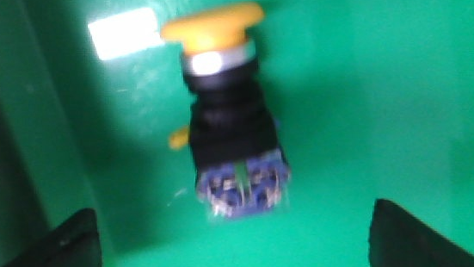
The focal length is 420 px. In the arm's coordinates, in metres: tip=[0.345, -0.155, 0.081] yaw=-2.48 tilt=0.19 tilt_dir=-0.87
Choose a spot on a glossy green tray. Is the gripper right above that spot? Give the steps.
Glossy green tray: pixel (383, 36)
Spot straight below the gripper: (239, 185)
Error right in the picture ≈ 0.063 m
Error up in the picture ≈ 0.055 m
Picture right, in the arm's axes = (cos(yaw), sin(yaw)) = (cos(-2.48), sin(-2.48)) = (-0.789, -0.614)
Picture up, in the arm's axes = (-sin(yaw), cos(yaw)) = (0.614, -0.789)
Move = error right × picture right + error up × picture up = 0.063 × (-0.789, -0.614) + 0.055 × (0.614, -0.789) = (-0.016, -0.082) m
Target = tip + move = (0.345, -0.155) + (-0.016, -0.082) = (0.329, -0.237) m
Distance to move = √((-0.016)² + (-0.082)²) = 0.084 m
Lined up (within 0.02 m)? 0.084 ≥ 0.02, so no
